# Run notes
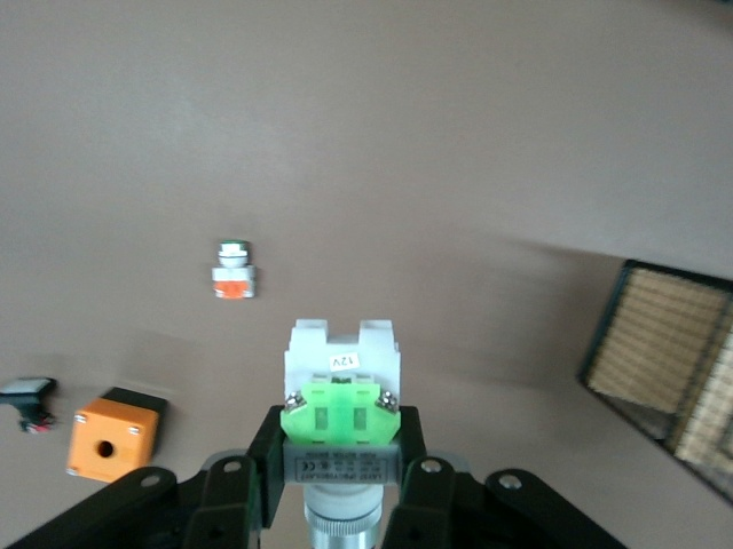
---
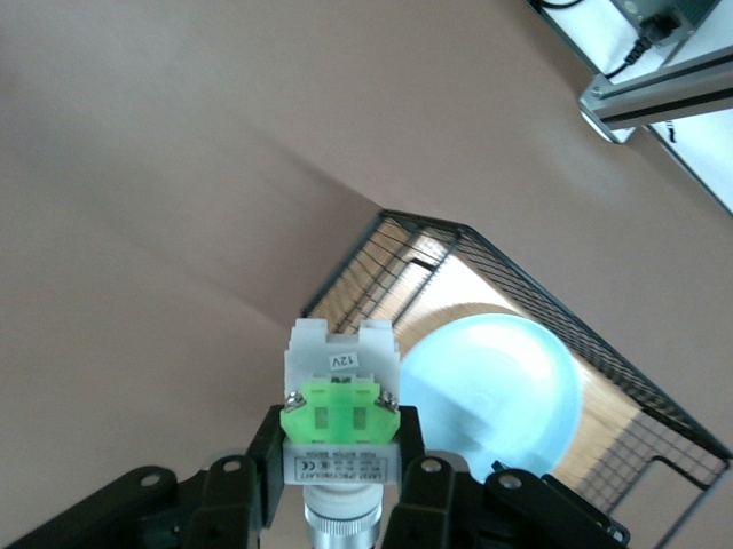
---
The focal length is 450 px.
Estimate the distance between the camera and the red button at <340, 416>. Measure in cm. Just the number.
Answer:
13.5
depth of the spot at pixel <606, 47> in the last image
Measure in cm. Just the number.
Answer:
52.0
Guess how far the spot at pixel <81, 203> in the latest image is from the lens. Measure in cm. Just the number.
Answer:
46.0
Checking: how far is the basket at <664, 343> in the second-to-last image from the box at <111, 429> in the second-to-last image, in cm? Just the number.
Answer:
57.7
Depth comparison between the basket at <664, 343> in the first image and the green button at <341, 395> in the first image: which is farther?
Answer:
basket
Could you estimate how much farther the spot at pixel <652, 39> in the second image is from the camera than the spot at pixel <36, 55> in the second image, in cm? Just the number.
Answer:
8.0
